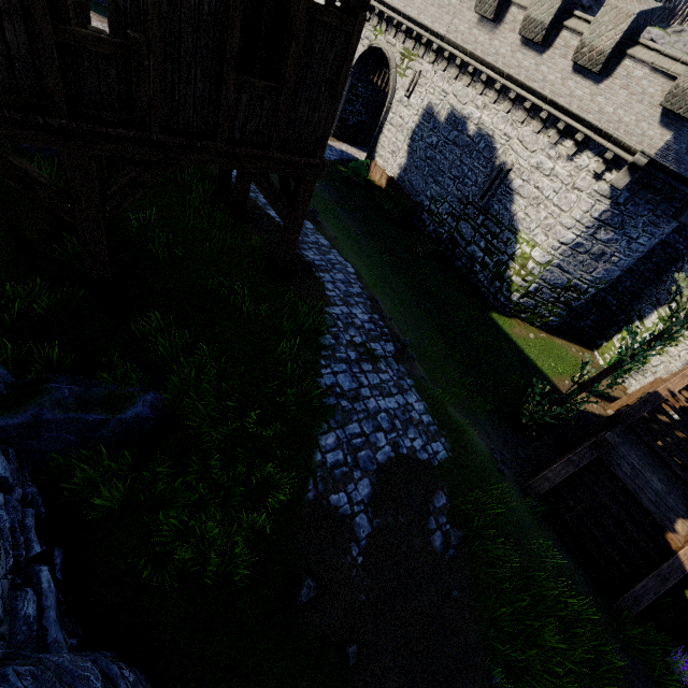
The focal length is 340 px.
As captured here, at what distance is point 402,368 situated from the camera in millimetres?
8914

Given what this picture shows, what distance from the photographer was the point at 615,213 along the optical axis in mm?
14586

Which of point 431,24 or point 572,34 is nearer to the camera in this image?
point 572,34

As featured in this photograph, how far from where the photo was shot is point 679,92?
11.4m

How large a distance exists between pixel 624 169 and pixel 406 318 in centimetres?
1021

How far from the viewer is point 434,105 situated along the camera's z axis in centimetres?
1980

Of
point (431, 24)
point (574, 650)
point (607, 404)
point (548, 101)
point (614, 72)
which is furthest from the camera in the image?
point (431, 24)

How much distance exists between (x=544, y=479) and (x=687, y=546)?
3430mm

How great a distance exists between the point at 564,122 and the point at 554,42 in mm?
3222

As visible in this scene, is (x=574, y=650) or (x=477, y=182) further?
(x=477, y=182)

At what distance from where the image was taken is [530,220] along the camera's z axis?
16781 mm

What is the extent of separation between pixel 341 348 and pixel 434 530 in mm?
4110

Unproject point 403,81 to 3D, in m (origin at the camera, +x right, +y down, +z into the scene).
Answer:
(3.67, -16.15, 21.14)

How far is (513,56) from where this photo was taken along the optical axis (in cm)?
1568

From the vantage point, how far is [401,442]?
7.20 metres

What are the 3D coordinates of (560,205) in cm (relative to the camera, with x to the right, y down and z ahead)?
(986, -629, 1566)

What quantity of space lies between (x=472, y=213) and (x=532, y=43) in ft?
23.7

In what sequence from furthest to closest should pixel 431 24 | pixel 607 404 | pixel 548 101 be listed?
pixel 431 24
pixel 607 404
pixel 548 101

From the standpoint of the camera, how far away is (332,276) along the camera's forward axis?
10141mm

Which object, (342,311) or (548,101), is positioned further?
(548,101)

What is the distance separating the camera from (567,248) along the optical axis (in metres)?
16.0

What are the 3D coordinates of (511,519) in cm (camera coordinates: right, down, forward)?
(371, 390, 763)

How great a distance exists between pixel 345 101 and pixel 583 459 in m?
27.6
